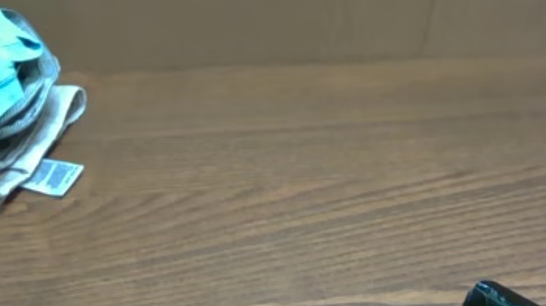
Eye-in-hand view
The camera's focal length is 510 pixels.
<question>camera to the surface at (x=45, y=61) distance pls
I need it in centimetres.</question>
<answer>Approximately 41.3 cm.</answer>
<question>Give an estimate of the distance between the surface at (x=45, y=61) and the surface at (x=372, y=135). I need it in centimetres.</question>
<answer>That's roughly 30.8 cm.</answer>
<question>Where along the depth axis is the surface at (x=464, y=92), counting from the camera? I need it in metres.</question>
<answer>Depth: 0.597 m.</answer>
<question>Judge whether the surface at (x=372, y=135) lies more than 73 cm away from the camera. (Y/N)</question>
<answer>N</answer>
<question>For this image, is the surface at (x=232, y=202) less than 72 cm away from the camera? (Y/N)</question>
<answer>Y</answer>
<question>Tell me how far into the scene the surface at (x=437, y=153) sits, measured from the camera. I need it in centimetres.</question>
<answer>Close to 48.3 cm.</answer>
